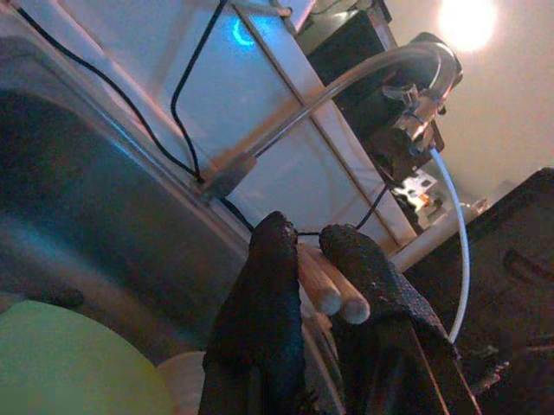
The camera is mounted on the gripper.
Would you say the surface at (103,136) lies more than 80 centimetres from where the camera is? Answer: nope
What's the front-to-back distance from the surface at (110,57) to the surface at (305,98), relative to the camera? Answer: 7.6 centimetres
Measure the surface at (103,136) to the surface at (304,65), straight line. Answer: 27.0 centimetres
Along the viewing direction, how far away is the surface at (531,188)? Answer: 53.8 centimetres
